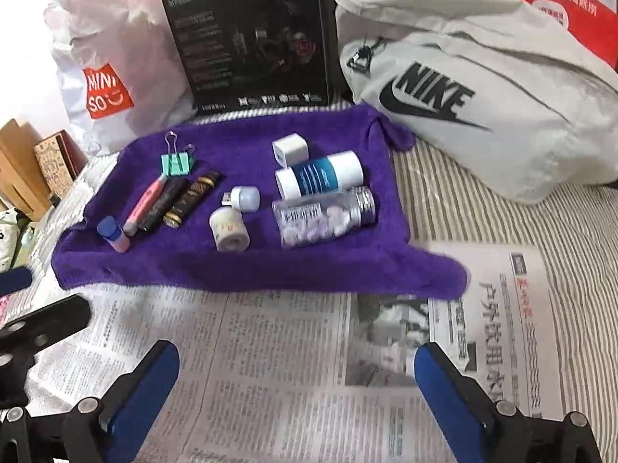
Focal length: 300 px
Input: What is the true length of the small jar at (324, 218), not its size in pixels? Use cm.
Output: Looks like 7.9 centimeters.
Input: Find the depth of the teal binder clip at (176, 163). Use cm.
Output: Roughly 32.6 centimeters from the viewpoint.
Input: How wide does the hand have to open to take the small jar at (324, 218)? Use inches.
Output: Looks like 1.5 inches.
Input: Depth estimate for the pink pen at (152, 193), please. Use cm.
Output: 30.4 centimeters, roughly.
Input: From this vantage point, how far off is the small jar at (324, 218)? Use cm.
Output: Looks like 22.8 centimeters.
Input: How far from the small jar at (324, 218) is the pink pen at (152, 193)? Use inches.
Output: About 8.1 inches.
